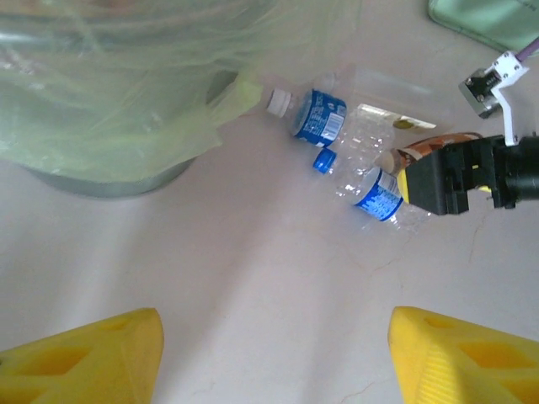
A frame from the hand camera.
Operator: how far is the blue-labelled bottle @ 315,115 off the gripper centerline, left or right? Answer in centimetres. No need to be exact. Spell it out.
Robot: Right by five centimetres.
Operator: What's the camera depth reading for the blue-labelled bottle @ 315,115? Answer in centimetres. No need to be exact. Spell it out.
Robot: Thirty-nine centimetres.
